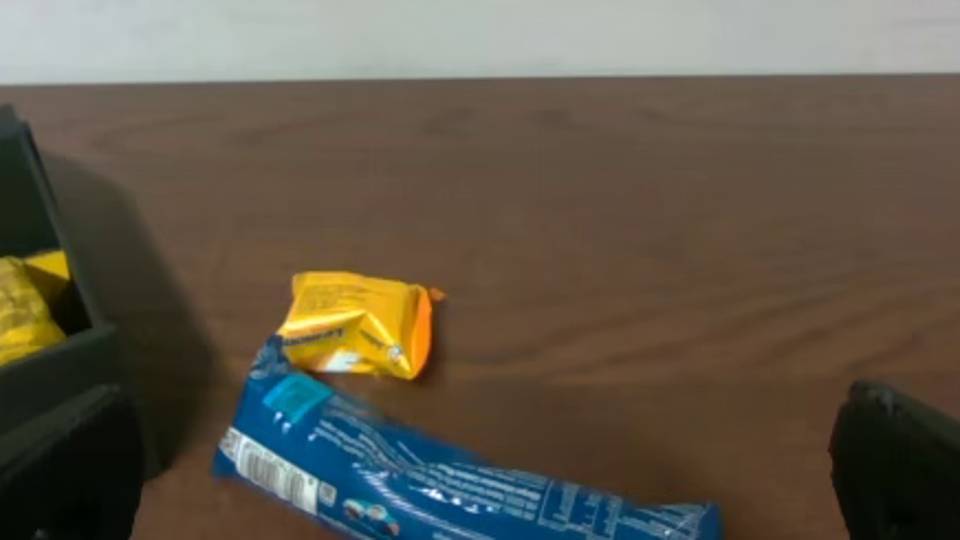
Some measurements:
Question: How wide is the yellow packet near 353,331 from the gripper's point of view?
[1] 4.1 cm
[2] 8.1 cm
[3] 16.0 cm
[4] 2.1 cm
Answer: 1

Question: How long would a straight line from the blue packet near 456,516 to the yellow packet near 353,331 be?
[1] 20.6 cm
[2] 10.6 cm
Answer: 2

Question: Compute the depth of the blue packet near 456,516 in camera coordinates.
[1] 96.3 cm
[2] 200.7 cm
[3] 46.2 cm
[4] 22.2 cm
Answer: 4

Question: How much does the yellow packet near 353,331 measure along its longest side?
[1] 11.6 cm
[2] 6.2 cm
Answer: 2

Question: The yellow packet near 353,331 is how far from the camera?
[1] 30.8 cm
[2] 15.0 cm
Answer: 1

